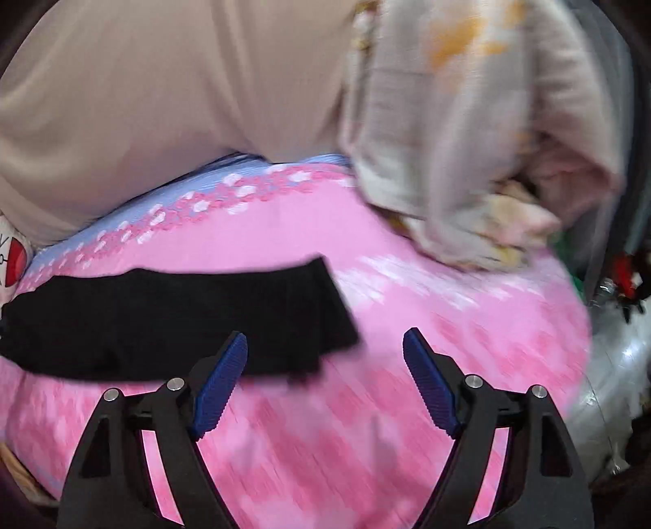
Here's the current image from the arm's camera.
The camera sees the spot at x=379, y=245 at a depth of 11.7 in.
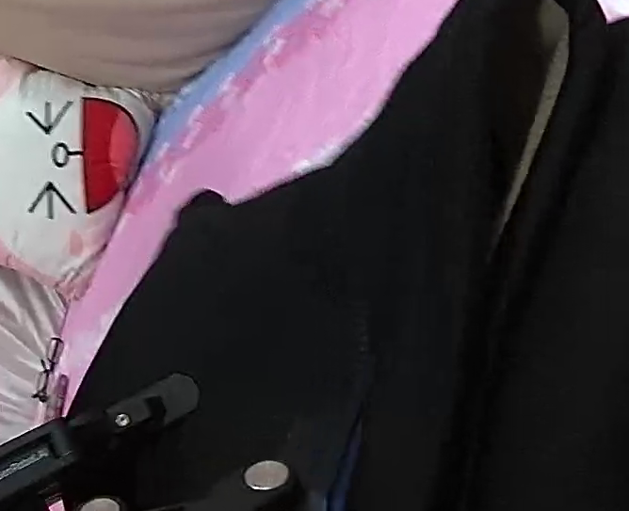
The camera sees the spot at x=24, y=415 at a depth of 37.5 in.
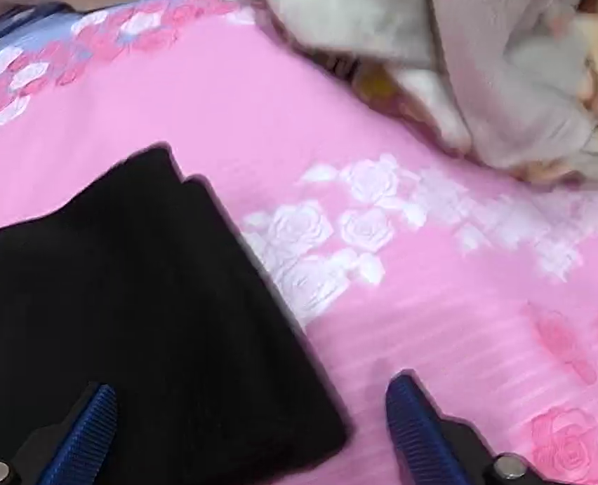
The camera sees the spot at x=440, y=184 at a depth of 7.2 in.
